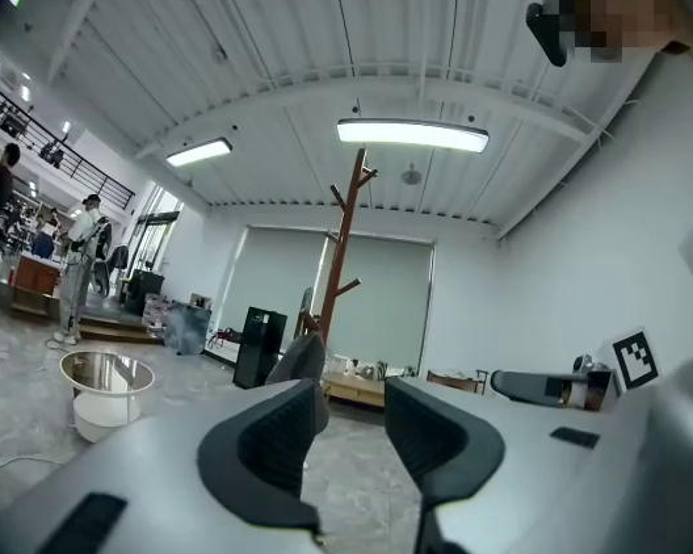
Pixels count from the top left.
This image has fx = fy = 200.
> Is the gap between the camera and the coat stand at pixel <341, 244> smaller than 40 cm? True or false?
False
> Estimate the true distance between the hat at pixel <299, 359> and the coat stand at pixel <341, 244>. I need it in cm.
35.2
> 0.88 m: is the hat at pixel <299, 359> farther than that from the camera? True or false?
False
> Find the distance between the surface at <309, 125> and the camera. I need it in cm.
177.0
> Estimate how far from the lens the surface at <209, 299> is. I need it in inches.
122.5
